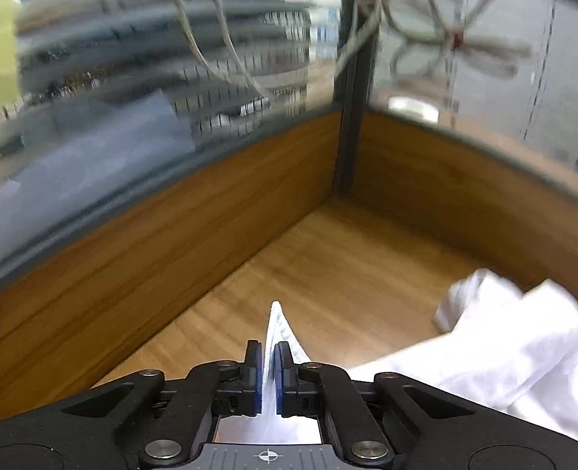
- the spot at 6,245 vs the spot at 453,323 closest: The spot at 6,245.
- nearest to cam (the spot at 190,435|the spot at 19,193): The spot at 190,435.
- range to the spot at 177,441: 2.3 inches.
